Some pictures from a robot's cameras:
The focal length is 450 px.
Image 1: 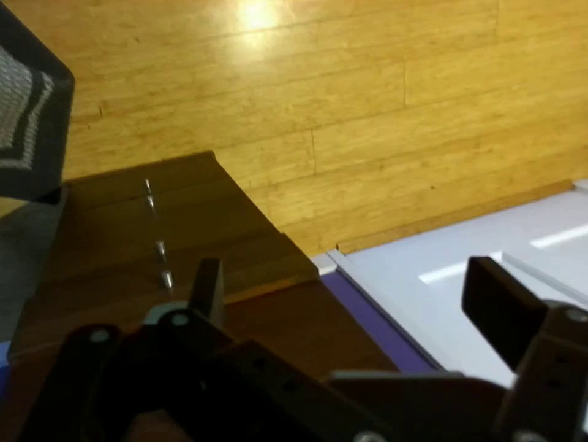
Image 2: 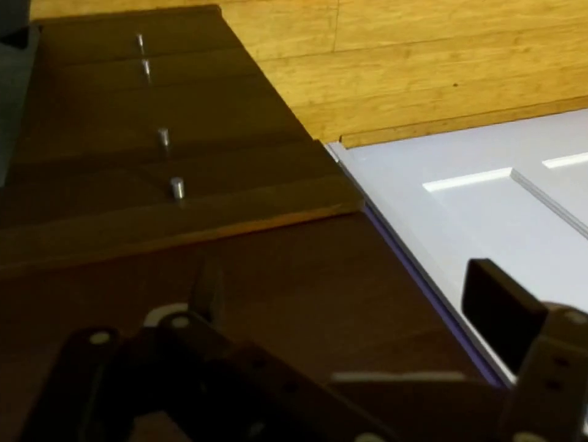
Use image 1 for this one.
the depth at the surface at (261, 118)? 1164 millimeters
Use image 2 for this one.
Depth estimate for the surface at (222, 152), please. 499 millimeters
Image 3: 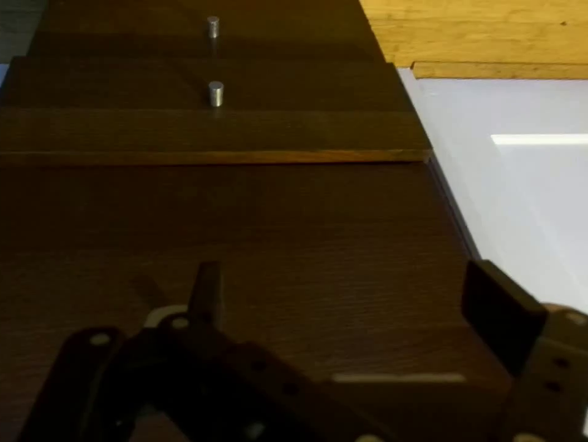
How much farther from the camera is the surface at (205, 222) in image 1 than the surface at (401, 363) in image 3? 448 millimeters
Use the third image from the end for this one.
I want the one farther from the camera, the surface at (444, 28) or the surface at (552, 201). The surface at (552, 201)
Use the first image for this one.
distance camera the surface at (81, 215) 829 millimeters
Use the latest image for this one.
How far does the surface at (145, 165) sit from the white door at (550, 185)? 891 millimeters
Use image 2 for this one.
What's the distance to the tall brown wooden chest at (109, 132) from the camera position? 526 millimeters
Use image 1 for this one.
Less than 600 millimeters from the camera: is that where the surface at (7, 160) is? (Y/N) N
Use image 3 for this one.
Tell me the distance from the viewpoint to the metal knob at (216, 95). 371 millimeters
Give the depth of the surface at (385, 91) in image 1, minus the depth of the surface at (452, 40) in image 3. 197 millimeters
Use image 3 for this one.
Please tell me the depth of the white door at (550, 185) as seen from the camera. 963 millimeters
